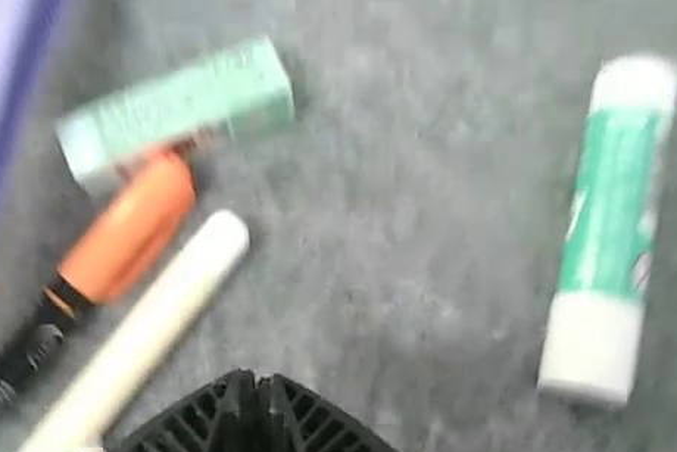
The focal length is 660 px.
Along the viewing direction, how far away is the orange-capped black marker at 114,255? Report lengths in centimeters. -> Roughly 16.6 centimeters.
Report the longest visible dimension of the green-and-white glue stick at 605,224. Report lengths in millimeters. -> It comes to about 85 millimeters.
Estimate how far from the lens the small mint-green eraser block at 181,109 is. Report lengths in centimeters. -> It's roughly 16.8 centimeters from the lens.
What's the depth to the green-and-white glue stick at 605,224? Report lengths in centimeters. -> That's 15.4 centimeters.
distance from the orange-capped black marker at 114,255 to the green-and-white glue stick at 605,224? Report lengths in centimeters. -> Straight line: 11.8 centimeters.
